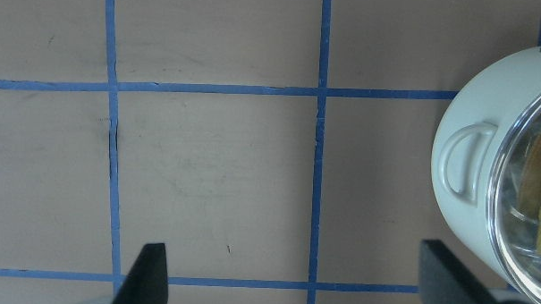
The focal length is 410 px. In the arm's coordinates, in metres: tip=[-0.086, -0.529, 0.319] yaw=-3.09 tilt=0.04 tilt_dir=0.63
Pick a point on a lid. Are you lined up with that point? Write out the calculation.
Lid: at (514, 248)
Where the gripper would land: (277, 117)
Offset right in the image ≈ 0.202 m
Offset up in the image ≈ -0.096 m
Image right, in the arm's axes = (cos(yaw), sin(yaw)) = (cos(-3.09), sin(-3.09)) = (-0.999, -0.052)
Image up, in the arm's axes = (-sin(yaw), cos(yaw)) = (0.052, -0.999)
Move = offset right * image right + offset up * image up = 0.202 * (-0.999, -0.052) + (-0.096) * (0.052, -0.999) = (-0.207, 0.085) m
Goal = tip + move = (-0.086, -0.529) + (-0.207, 0.085) = (-0.293, -0.444) m
Length of the move = sqrt((-0.207)^2 + 0.085^2) = 0.224 m
Lined up (within 0.02 m)? 0.224 >= 0.02, so no
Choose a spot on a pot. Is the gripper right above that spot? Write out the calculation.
Pot: at (486, 152)
Where the gripper would land: (277, 117)
Offset right in the image ≈ 0.171 m
Offset up in the image ≈ -0.010 m
Image right, in the arm's axes = (cos(yaw), sin(yaw)) = (cos(-3.09), sin(-3.09)) = (-0.999, -0.052)
Image up, in the arm's axes = (-sin(yaw), cos(yaw)) = (0.052, -0.999)
Move = offset right * image right + offset up * image up = 0.171 * (-0.999, -0.052) + (-0.010) * (0.052, -0.999) = (-0.171, 0.001) m
Goal = tip + move = (-0.086, -0.529) + (-0.171, 0.001) = (-0.257, -0.528) m
Length of the move = sqrt((-0.171)^2 + 0.001^2) = 0.171 m
Lined up (within 0.02 m)? 0.171 >= 0.02, so no
